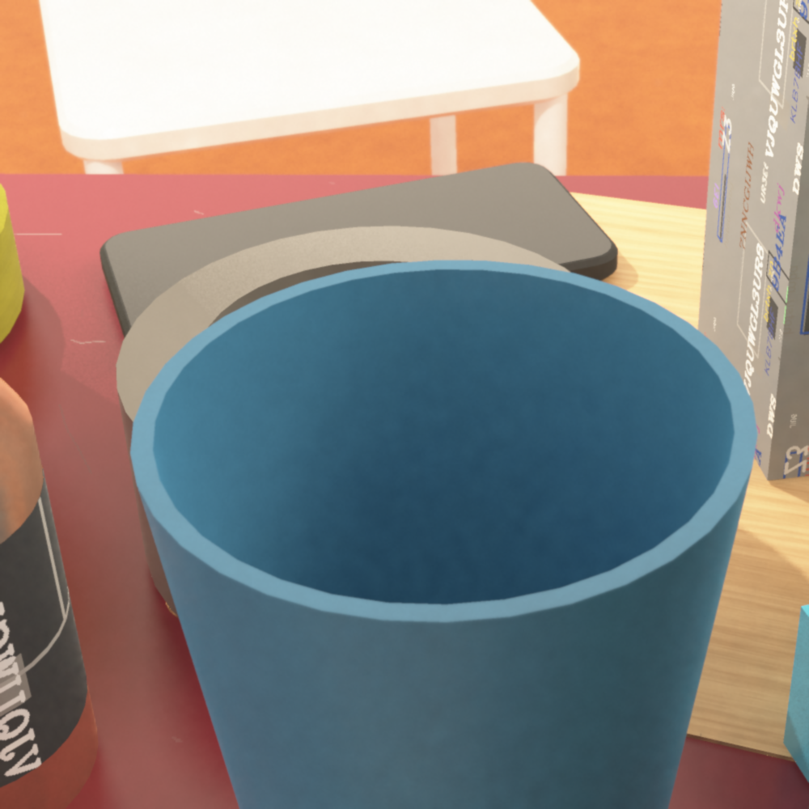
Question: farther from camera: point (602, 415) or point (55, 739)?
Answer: point (55, 739)

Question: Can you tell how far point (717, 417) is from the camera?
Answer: roughly 22 centimetres

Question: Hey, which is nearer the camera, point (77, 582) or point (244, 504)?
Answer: point (244, 504)

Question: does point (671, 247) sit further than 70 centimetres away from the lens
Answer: no

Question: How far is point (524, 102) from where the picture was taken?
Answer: roughly 135 centimetres

